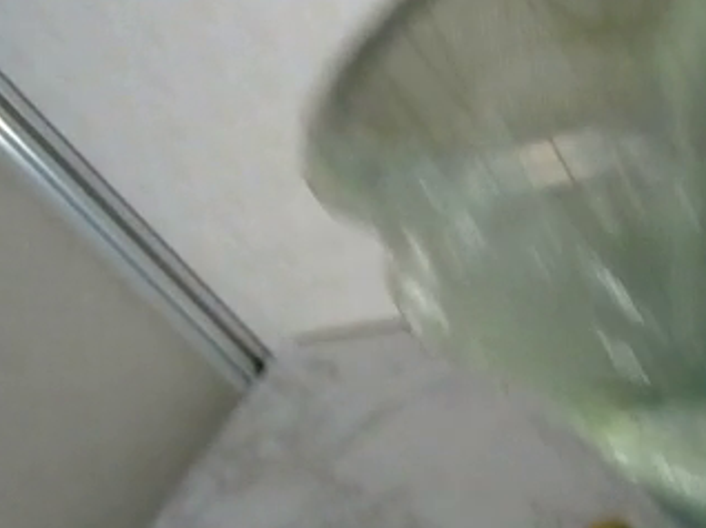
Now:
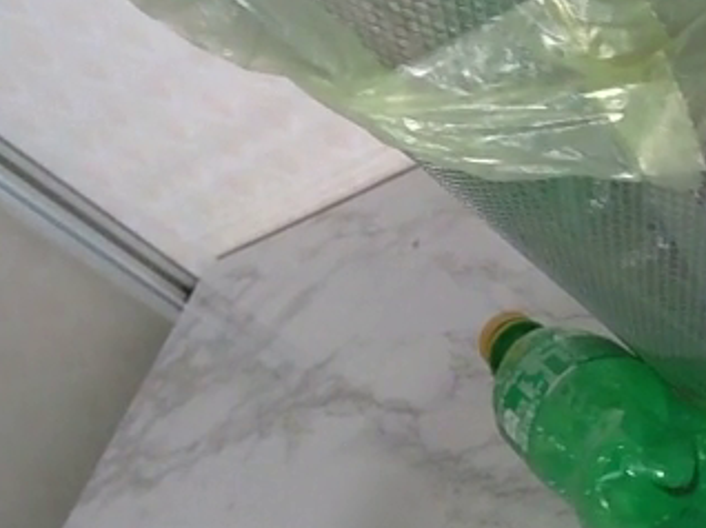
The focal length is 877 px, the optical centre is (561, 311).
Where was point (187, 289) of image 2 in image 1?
[259, 363]
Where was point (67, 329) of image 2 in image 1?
[141, 386]
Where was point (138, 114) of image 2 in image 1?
[259, 204]
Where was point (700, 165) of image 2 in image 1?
out of view
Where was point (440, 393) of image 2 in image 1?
out of view
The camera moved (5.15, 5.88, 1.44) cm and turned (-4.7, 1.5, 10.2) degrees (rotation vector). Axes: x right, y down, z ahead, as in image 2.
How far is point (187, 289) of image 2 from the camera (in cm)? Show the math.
Match in image 1: (259, 363)
Lens distortion: small
With the camera's turn undone = (259, 363) rotated by (4.7, -1.5, -10.2) degrees = (242, 346)
Shift in y = 346 - 289 = 57 px
Pixels from centre = 346 - 311 = 35 px
Depth = (focal length · move down - pixels from centre · move ahead) / shift = (877 · 5.88 - 35 · 1.44) / 57 = (5156.76 - 50.4) / 57 = 5106.36 / 57 = 89.6 cm
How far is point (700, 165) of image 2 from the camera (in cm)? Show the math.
Match in image 1: out of view, so can't triangulate
Depth ≈ 18.6 cm
